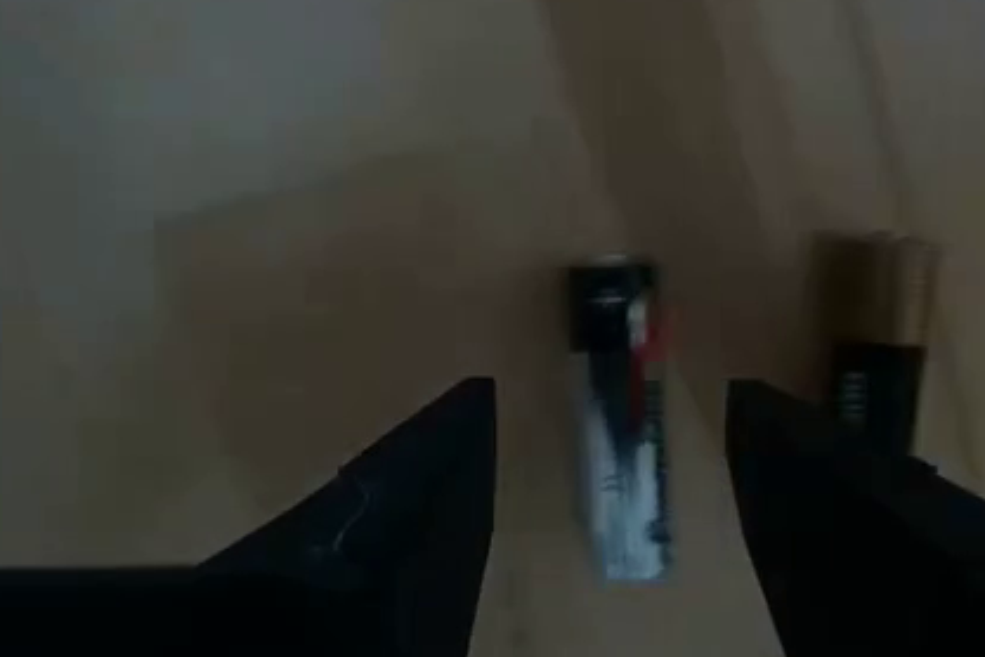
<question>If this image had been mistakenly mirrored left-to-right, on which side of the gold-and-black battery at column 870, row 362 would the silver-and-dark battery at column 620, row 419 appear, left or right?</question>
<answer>right</answer>
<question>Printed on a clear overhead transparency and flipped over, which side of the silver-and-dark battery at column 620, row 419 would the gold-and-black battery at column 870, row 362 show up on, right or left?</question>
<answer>left</answer>
